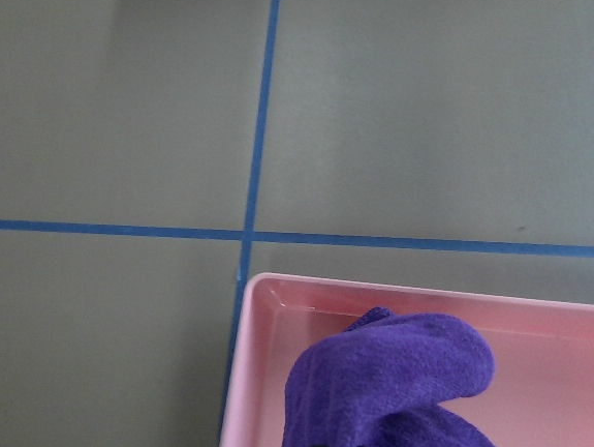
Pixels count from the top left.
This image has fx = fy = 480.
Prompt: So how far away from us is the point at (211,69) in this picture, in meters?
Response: 0.533 m

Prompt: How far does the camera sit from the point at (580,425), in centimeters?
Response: 39.6 cm

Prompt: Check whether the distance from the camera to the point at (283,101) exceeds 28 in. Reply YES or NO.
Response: NO

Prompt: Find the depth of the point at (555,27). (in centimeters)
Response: 51.7 cm

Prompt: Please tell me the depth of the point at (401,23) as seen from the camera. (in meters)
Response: 0.534 m

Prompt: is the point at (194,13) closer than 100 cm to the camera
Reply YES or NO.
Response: YES

